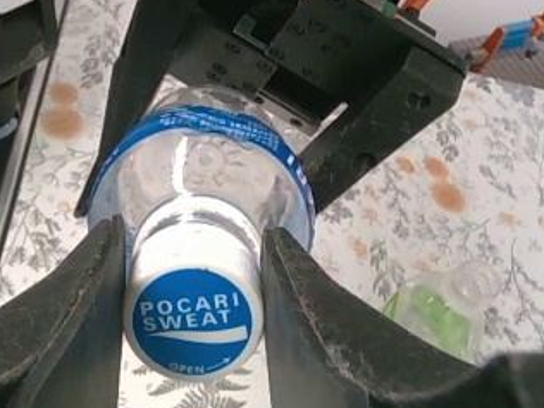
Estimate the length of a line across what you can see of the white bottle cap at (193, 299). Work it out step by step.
True size: about 3.1 cm
Opposite edges: (193, 222), (193, 379)
Size in pixels = 379 - 222 = 157 px
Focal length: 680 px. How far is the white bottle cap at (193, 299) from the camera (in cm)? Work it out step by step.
Distance = focal length * true size / size in pixels = 680 * 3.1 / 157 = 13.4 cm
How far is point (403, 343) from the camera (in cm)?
8.3
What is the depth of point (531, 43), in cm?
93.8
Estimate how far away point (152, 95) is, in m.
0.251
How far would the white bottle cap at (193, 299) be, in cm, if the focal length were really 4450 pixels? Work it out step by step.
Distance = focal length * true size / size in pixels = 4450 * 3.1 / 157 = 87.9 cm
